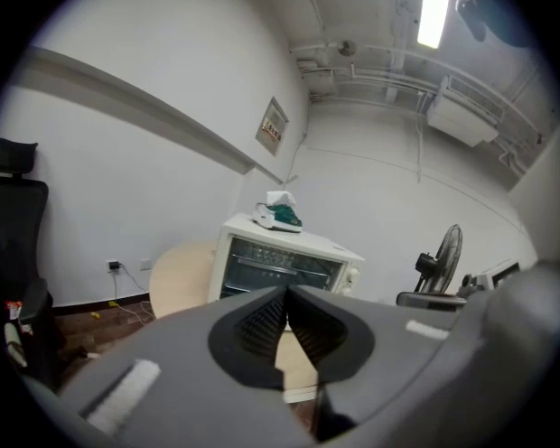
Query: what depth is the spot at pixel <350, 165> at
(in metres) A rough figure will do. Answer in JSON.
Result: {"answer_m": 1.6}
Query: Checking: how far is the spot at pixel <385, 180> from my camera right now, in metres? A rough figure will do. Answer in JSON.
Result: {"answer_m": 1.4}
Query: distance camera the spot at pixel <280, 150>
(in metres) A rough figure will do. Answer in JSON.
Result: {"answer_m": 1.6}
